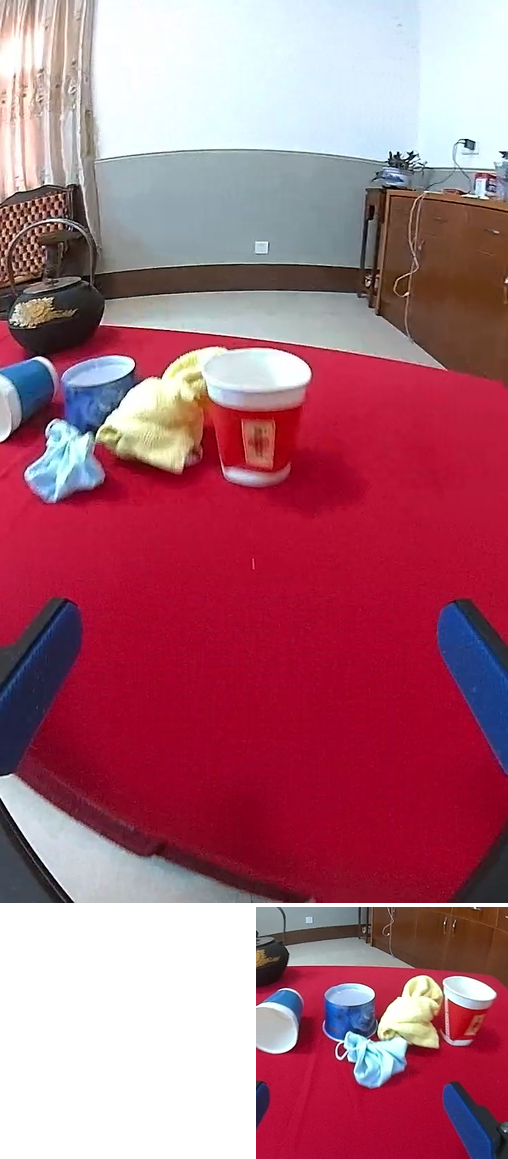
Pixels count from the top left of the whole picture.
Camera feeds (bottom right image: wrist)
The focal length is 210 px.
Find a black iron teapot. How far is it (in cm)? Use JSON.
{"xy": [256, 962], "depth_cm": 37.8}
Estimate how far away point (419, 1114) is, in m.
0.19
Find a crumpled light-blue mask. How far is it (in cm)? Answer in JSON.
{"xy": [378, 1060], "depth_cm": 22.2}
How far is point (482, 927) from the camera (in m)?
1.04
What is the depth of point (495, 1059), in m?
0.24
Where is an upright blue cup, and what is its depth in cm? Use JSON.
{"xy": [350, 1010], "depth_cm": 26.4}
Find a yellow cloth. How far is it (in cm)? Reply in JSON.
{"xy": [413, 1012], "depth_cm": 24.9}
